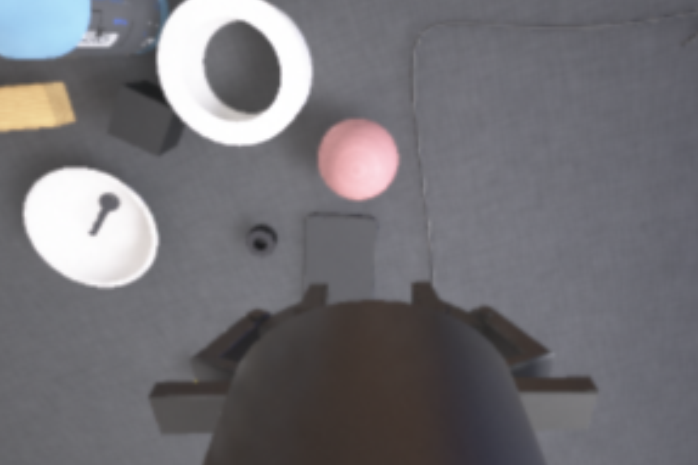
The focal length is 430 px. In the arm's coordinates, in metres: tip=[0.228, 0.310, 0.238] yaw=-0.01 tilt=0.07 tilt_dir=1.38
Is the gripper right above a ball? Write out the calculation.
Ball: at (358, 159)
Spot straight below the gripper: (364, 167)
Gap right in the picture ≈ -0.005 m
Gap up in the picture ≈ 0.006 m
Picture right, in the arm's axes = (cos(yaw), sin(yaw)) = (cos(-0.01), sin(-0.01)) = (1.000, -0.010)
Picture up, in the arm's axes = (-sin(yaw), cos(yaw)) = (0.010, 1.000)
Move = gap right × picture right + gap up × picture up = -0.005 × (1.000, -0.010) + 0.006 × (0.010, 1.000) = (-0.005, 0.006) m
Target = tip + move = (0.228, 0.310) + (-0.005, 0.006) = (0.223, 0.316) m
Length of the move = √((-0.005)² + 0.006²) = 0.008 m
Lined up (within 0.02 m)? 0.008 < 0.02, so yes
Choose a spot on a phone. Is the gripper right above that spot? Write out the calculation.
Phone: at (341, 254)
Spot straight below the gripper: (364, 167)
Gap right in the picture ≈ -0.025 m
Gap up in the picture ≈ -0.104 m
Picture right, in the arm's axes = (cos(yaw), sin(yaw)) = (cos(-0.01), sin(-0.01)) = (1.000, -0.010)
Picture up, in the arm's axes = (-sin(yaw), cos(yaw)) = (0.010, 1.000)
Move = gap right × picture right + gap up × picture up = -0.025 × (1.000, -0.010) + (-0.104) × (0.010, 1.000) = (-0.026, -0.104) m
Target = tip + move = (0.228, 0.310) + (-0.026, -0.104) = (0.202, 0.206) m
Length of the move = √((-0.026)² + (-0.104)²) = 0.107 m
Lined up (within 0.02 m)? 0.107 ≥ 0.02, so no
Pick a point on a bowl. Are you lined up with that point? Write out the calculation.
Bowl: at (71, 222)
Spot straight below the gripper: (364, 167)
Gap right in the picture ≈ -0.283 m
Gap up in the picture ≈ -0.066 m
Picture right, in the arm's axes = (cos(yaw), sin(yaw)) = (cos(-0.01), sin(-0.01)) = (1.000, -0.010)
Picture up, in the arm's axes = (-sin(yaw), cos(yaw)) = (0.010, 1.000)
Move = gap right × picture right + gap up × picture up = -0.283 × (1.000, -0.010) + (-0.066) × (0.010, 1.000) = (-0.284, -0.063) m
Target = tip + move = (0.228, 0.310) + (-0.284, -0.063) = (-0.056, 0.247) m
Length of the move = √((-0.284)² + (-0.063)²) = 0.291 m
Lined up (within 0.02 m)? 0.291 ≥ 0.02, so no
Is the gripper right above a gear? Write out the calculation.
Gear: at (261, 247)
Spot straight below the gripper: (364, 167)
Gap right in the picture ≈ -0.103 m
Gap up in the picture ≈ -0.094 m
Picture right, in the arm's axes = (cos(yaw), sin(yaw)) = (cos(-0.01), sin(-0.01)) = (1.000, -0.010)
Picture up, in the arm's axes = (-sin(yaw), cos(yaw)) = (0.010, 1.000)
Move = gap right × picture right + gap up × picture up = -0.103 × (1.000, -0.010) + (-0.094) × (0.010, 1.000) = (-0.104, -0.093) m
Target = tip + move = (0.228, 0.310) + (-0.104, -0.093) = (0.124, 0.217) m
Length of the move = √((-0.104)² + (-0.093)²) = 0.140 m
Lined up (within 0.02 m)? 0.140 ≥ 0.02, so no
